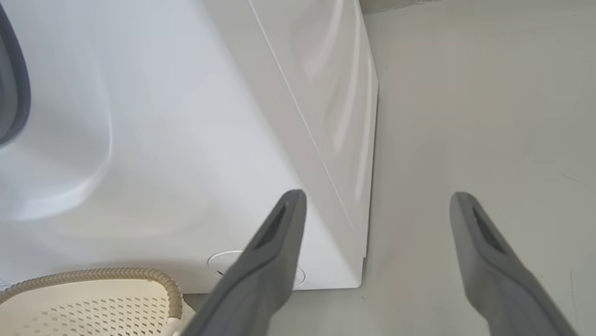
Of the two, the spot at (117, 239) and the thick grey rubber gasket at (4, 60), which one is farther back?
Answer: the spot at (117, 239)
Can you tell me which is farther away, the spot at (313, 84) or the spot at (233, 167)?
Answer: the spot at (313, 84)
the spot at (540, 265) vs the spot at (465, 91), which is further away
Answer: the spot at (465, 91)
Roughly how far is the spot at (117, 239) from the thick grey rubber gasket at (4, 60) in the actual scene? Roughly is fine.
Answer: 19 cm
